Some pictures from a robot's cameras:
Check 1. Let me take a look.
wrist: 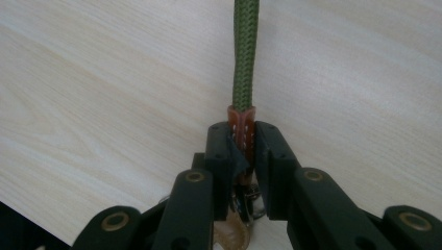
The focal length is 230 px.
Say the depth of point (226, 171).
Roughly 73 millimeters
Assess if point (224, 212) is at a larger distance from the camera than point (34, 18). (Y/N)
N
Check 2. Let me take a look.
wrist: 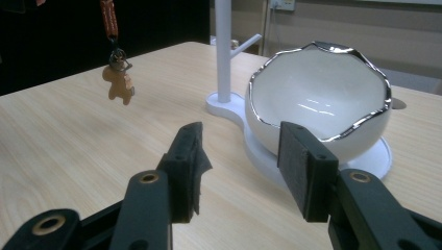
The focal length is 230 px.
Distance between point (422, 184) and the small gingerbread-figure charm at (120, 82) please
Roughly 348 millimeters
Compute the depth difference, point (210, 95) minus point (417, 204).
Roughly 159 millimeters
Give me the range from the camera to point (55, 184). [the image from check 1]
Roughly 151 millimeters
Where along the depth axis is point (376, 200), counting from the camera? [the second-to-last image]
Roughly 128 millimeters
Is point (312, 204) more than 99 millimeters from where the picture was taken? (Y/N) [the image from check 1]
N
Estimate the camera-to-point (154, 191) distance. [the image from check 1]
Roughly 143 millimeters
